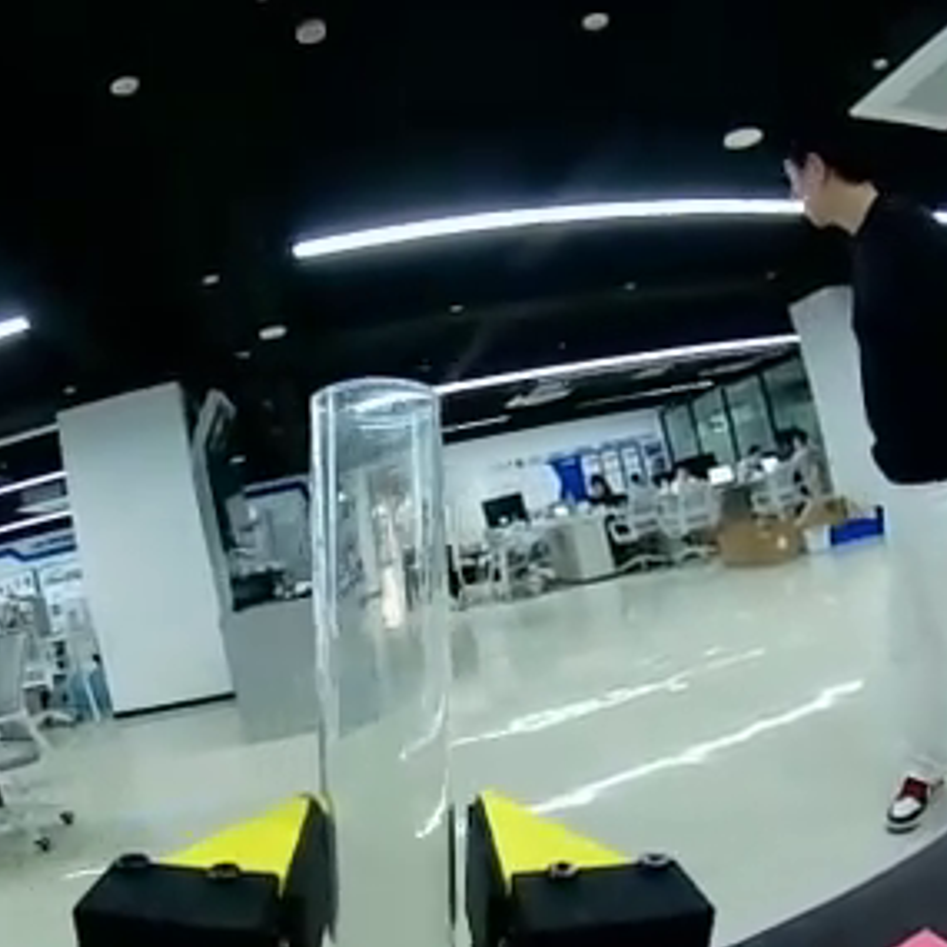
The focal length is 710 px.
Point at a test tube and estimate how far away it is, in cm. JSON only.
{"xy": [380, 579], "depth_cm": 10.8}
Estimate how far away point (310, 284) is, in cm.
414.8
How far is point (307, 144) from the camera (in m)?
2.751
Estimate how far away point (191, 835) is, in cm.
243.3
